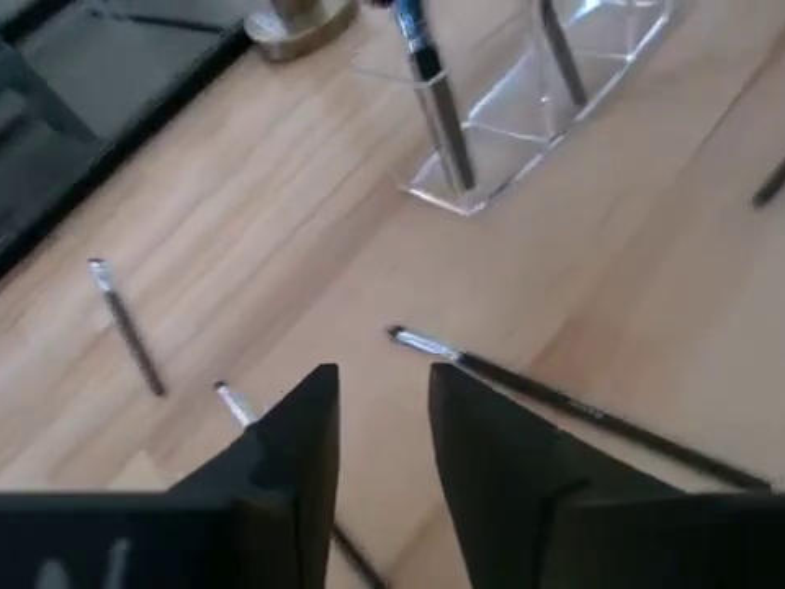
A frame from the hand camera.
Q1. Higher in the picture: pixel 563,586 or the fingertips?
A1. the fingertips

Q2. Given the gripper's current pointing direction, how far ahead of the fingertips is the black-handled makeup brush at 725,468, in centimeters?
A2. 4.0 centimeters

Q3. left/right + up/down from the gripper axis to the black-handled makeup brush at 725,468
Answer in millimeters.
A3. right by 110 millimeters, then down by 50 millimeters

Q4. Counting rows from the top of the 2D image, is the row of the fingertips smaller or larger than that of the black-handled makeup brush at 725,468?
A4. smaller

